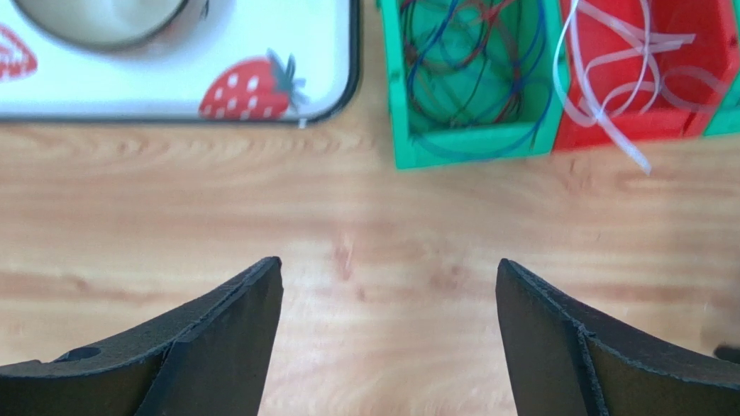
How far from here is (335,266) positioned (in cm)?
37.3

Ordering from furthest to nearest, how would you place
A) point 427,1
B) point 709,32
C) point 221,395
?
1. point 427,1
2. point 709,32
3. point 221,395

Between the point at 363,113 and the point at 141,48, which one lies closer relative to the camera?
the point at 141,48

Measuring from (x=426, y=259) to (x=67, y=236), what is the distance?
29.0 centimetres

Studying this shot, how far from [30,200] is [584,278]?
0.455m

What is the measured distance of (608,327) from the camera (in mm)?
89

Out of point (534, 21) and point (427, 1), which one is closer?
point (534, 21)

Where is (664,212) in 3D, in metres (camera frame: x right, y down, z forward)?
(0.248, 0.004, 0.374)

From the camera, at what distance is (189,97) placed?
381 millimetres

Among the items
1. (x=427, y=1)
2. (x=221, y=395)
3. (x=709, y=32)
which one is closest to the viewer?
(x=221, y=395)

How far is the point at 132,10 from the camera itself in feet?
1.236

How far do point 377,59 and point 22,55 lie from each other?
0.945 feet

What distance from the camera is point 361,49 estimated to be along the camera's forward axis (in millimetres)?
387

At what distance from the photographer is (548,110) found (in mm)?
319

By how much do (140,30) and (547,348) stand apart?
39.4 cm

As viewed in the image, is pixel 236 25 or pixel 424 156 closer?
pixel 424 156

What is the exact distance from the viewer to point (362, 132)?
38.1 centimetres

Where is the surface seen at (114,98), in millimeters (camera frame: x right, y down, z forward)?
(-206, -88, 380)

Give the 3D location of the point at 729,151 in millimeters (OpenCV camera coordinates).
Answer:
(307, -49, 377)

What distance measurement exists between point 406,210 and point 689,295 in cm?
24.7

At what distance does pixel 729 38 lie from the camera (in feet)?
0.995

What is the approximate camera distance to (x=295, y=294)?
1.220ft

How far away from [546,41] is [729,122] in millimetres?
164
